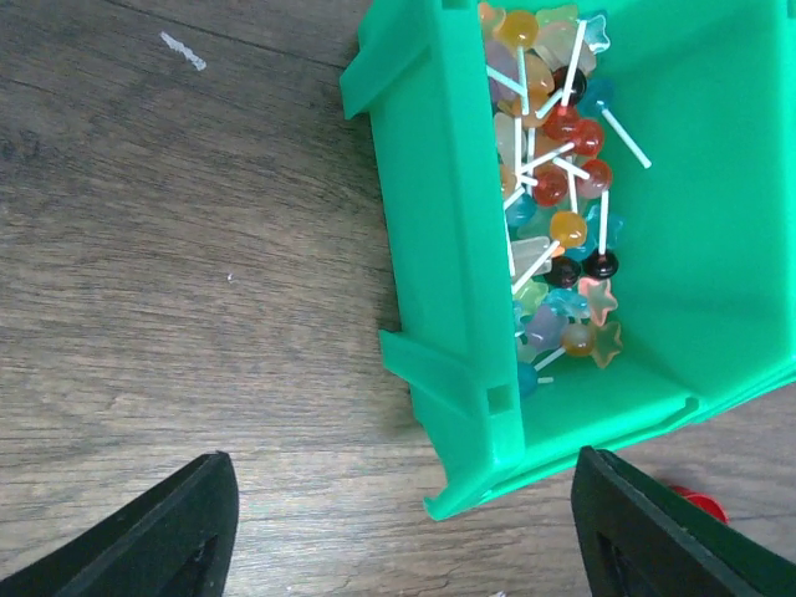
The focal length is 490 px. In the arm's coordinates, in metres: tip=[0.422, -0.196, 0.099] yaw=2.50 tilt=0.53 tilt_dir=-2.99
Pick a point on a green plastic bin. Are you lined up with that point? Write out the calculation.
Green plastic bin: pixel (700, 69)
Where the gripper would land: (312, 385)
Gap right in the image ≈ 0.121 m
Gap up in the image ≈ 0.108 m
Image right, in the arm's axes = (cos(yaw), sin(yaw)) = (cos(2.50), sin(2.50)) = (-0.801, 0.598)
Image up, in the arm's axes = (-sin(yaw), cos(yaw)) = (-0.598, -0.801)
Move = gap right × image right + gap up × image up = 0.121 × (-0.801, 0.598) + 0.108 × (-0.598, -0.801) = (-0.162, -0.014) m
Goal = tip + move = (0.422, -0.196) + (-0.162, -0.014) = (0.260, -0.210) m
Distance to move = √((-0.162)² + (-0.014)²) = 0.163 m
Lined up (within 0.02 m)? 0.163 ≥ 0.02, so no
